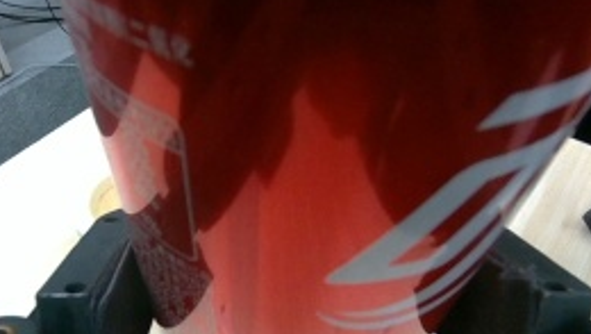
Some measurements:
Need depth of the can at column 305, row 162 from the camera.
approx. 4.5 cm

Need depth of the point at column 514, row 12 from the camera.
approx. 3.8 cm

Need depth of the point at column 405, row 326 from the camera.
approx. 6.9 cm

Need depth of the point at column 98, row 146 from the camera.
approx. 46.3 cm

Need depth of the point at column 62, row 210 from the camera.
approx. 40.2 cm

Need depth of the point at column 1, row 235 from the camera.
approx. 37.8 cm

Give the depth of the point at column 35, row 164 relative to the camera.
approx. 43.9 cm

